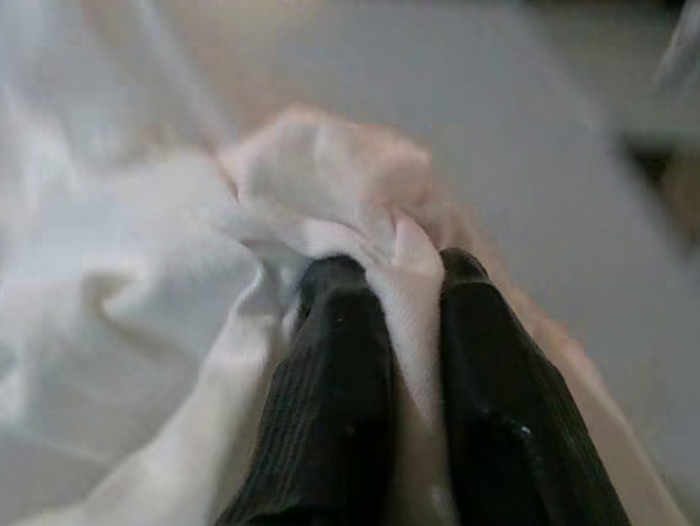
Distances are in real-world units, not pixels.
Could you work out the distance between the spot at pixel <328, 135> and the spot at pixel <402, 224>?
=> 2.6 cm
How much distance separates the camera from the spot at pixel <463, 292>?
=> 6.7 cm
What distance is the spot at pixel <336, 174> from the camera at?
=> 9.2 cm
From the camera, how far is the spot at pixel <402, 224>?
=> 8.2 cm
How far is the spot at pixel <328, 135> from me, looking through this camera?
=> 9.5 cm
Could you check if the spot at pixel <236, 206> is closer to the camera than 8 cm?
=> no
